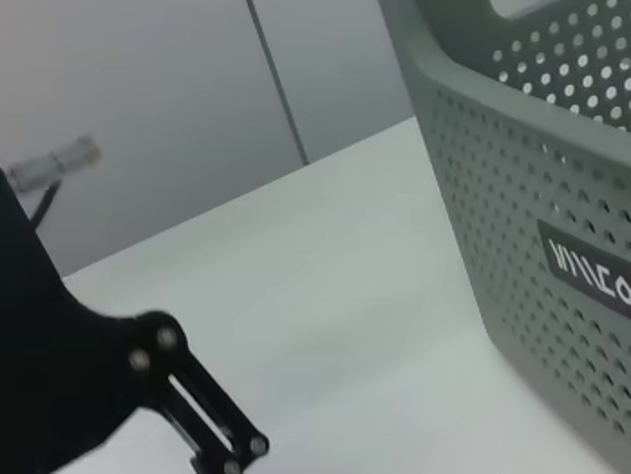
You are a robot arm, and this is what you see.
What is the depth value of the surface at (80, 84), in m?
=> 0.804 m
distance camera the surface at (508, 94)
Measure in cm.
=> 33.2 cm
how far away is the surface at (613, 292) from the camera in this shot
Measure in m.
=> 0.325 m
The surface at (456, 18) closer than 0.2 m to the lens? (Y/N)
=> N
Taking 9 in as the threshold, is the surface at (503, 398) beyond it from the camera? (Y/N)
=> Y
